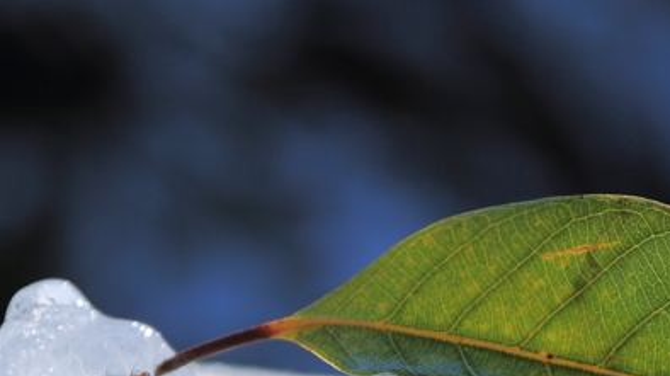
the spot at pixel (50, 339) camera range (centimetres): 21.8
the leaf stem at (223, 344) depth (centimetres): 19.7
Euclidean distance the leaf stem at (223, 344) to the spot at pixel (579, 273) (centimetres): 3.7
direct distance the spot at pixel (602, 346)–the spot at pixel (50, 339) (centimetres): 6.6
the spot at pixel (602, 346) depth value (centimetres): 18.8
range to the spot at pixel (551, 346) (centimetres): 19.0
